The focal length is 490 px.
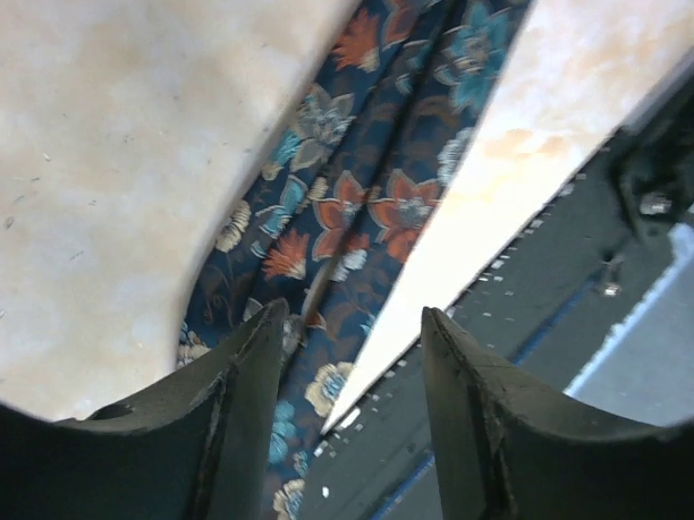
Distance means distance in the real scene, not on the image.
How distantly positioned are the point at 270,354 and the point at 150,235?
0.211 ft

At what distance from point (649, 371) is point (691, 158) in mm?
159

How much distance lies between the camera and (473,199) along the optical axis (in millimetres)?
223

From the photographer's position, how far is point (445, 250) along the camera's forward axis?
22.5cm

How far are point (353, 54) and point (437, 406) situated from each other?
4.76 inches

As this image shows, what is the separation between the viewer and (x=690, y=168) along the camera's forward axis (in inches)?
10.63

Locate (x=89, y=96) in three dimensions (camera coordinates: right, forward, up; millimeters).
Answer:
(-75, 141, 47)

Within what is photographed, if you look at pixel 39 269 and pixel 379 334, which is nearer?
pixel 39 269

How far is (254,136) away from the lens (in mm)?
167

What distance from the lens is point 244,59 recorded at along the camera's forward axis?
158mm

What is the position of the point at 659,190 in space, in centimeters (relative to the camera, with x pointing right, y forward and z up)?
(17.5, 27.0, 3.9)

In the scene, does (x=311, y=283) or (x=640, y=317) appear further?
(x=640, y=317)

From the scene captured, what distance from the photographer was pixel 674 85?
263mm

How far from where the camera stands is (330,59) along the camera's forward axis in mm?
170

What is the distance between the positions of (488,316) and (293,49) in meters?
0.160

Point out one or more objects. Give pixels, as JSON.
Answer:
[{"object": "tie", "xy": [362, 178]}]

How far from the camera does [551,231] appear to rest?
253 mm
